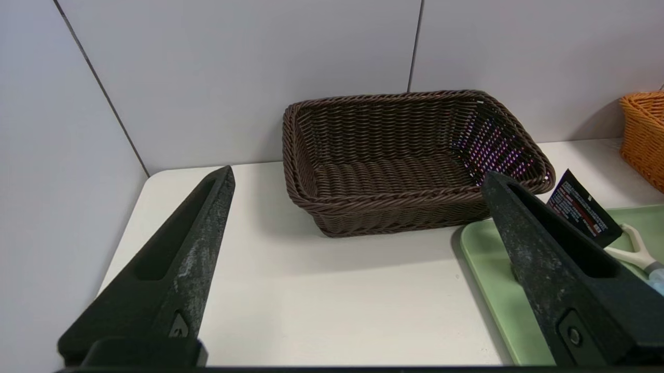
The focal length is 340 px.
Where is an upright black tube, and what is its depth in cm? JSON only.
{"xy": [583, 206], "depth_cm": 30.1}
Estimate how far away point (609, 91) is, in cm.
50.4
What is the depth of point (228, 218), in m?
0.453
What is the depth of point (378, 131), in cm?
49.1
